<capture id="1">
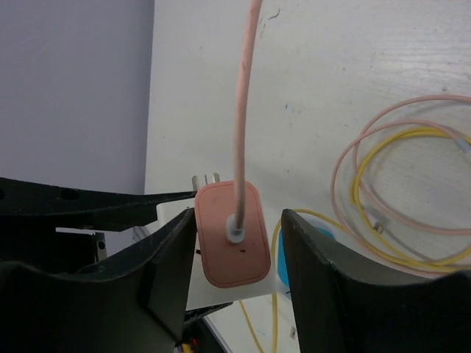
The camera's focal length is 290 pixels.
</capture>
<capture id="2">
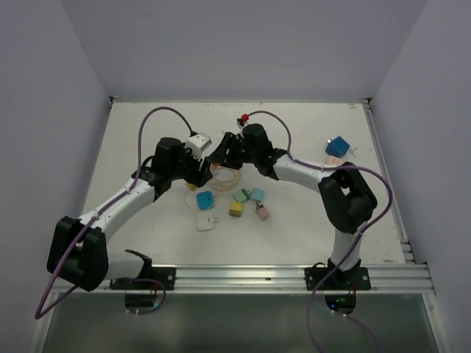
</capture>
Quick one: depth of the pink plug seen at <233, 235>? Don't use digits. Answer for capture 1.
one hundred twenty millimetres

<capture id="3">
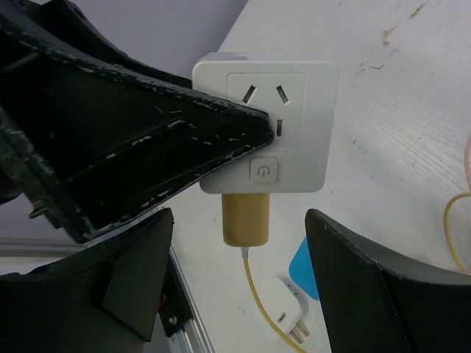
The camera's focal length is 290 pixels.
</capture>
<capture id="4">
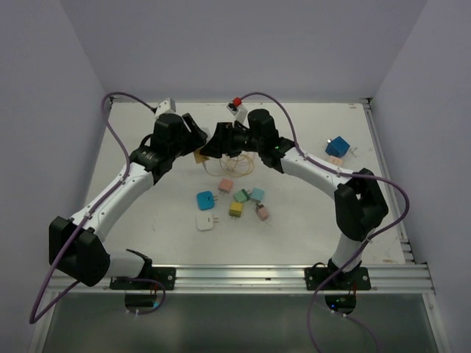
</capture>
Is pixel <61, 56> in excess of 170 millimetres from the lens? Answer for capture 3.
nope

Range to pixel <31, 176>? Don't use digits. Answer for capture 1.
five hundred twenty-five millimetres

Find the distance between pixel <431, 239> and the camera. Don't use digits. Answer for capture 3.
two hundred sixty-five millimetres

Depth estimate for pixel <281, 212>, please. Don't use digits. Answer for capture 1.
three hundred two millimetres

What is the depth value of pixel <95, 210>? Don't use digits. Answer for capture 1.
one hundred sixty-three millimetres

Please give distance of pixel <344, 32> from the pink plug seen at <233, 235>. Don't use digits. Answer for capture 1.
one hundred ninety-four millimetres

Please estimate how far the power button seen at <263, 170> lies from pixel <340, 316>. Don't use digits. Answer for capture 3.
sixty-three millimetres

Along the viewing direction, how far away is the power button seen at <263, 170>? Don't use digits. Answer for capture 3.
one hundred twenty-eight millimetres

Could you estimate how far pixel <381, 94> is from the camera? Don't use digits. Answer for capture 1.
two hundred nine millimetres

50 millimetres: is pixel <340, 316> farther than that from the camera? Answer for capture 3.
yep

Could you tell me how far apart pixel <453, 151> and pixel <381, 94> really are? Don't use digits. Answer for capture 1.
sixty-three millimetres

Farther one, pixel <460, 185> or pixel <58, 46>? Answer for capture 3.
pixel <460, 185>

